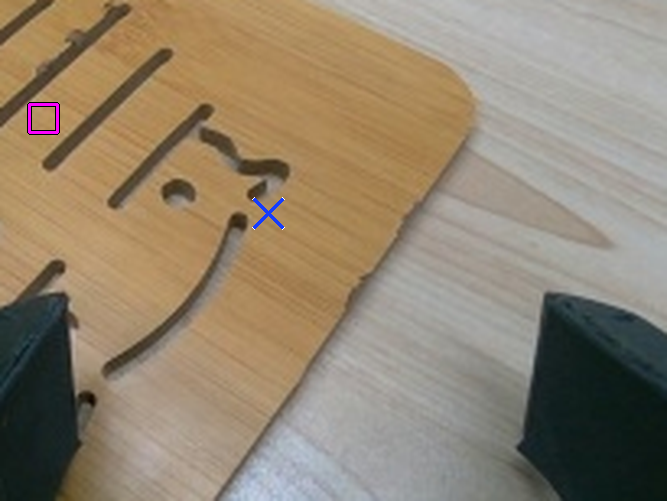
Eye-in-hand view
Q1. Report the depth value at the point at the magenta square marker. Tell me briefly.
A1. Close to 12.8cm.

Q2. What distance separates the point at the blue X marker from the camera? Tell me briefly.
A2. 12.2cm or so.

